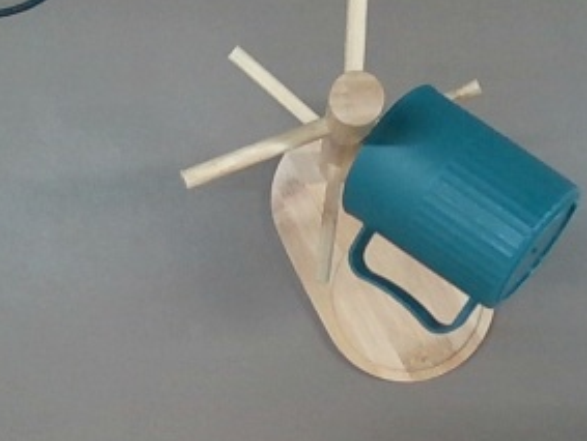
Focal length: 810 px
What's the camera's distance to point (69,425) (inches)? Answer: Close to 25.2 inches.
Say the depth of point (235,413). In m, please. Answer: Close to 0.639 metres.
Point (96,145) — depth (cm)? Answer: Approximately 65.0 centimetres.
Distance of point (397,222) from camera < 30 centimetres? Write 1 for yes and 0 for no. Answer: 0
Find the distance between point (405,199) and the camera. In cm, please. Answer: That's 40.6 centimetres.
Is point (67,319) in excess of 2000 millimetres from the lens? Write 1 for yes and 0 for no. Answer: 0
